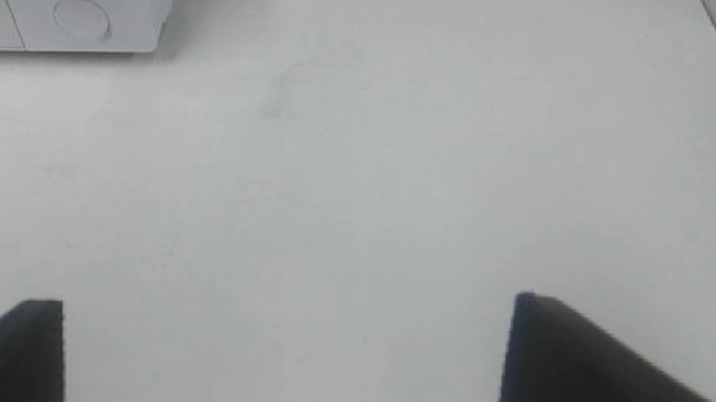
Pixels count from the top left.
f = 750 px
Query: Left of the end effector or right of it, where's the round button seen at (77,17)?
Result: I'm going with left.
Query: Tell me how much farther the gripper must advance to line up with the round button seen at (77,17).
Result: Approximately 407 mm.
